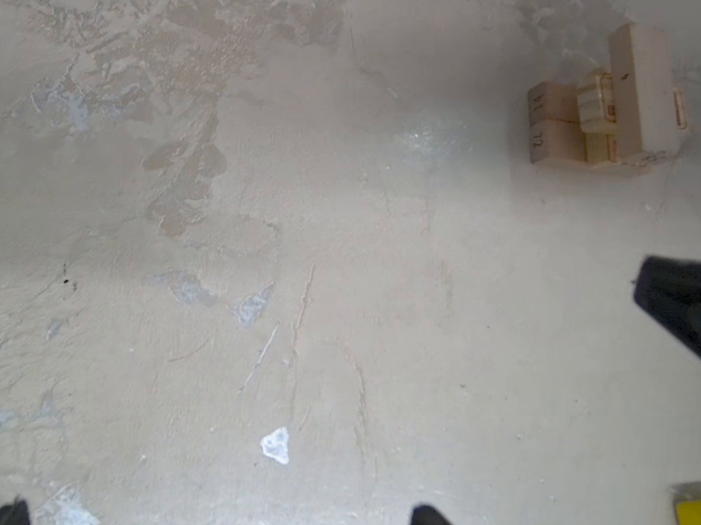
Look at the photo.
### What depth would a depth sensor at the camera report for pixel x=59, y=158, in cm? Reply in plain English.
23.4 cm or so.

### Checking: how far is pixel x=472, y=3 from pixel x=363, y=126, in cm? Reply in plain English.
Roughly 12.5 cm in a straight line.

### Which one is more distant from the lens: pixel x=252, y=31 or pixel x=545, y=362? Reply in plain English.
Pixel x=545, y=362 is further away.

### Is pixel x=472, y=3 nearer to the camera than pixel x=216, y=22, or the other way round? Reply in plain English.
That's pixel x=216, y=22.

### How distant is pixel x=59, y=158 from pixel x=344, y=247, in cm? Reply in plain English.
Approximately 17.4 cm.

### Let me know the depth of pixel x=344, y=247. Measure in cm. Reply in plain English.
That's 29.7 cm.

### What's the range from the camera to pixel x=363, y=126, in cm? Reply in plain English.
31.1 cm or so.

